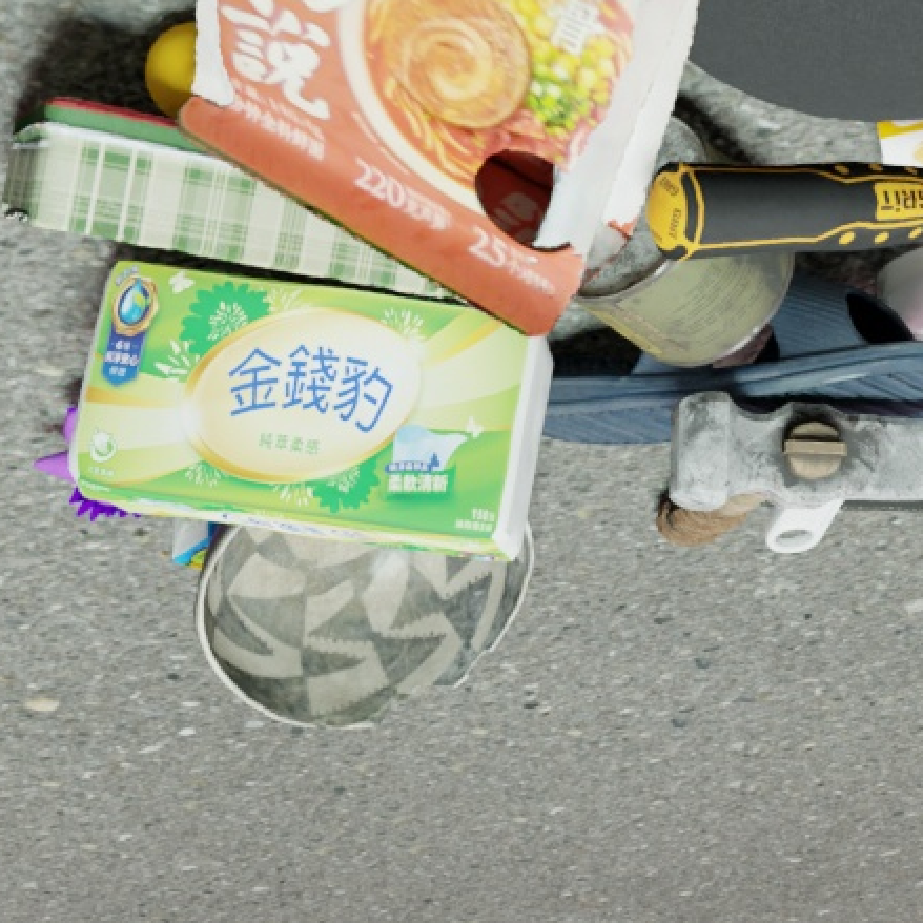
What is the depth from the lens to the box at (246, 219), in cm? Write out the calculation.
Opposite edges: (5, 210), (453, 295)
True span across the view ≈ 18.4 cm
Span in pixels = √((453 - 5)² + (295 - 210)²) = 456 px
Focal length ≈ 1930 px
Depth = focal length × true span / span in pixels = 1930 × 18.4 / 456 = 77.9 cm
